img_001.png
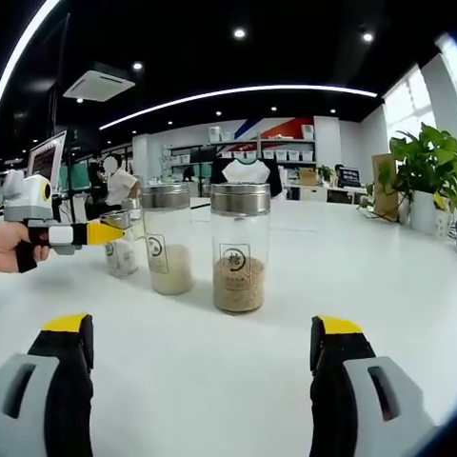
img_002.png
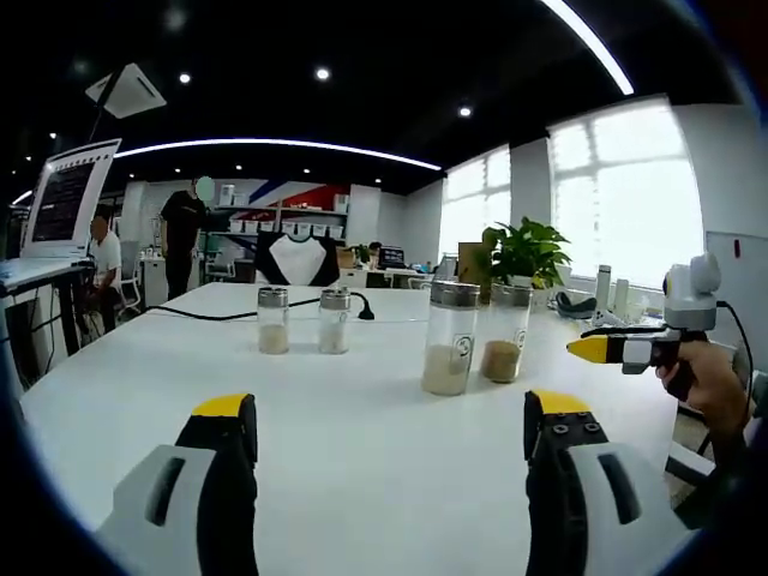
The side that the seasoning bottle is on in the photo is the right.
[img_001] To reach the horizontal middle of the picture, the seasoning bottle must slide right.
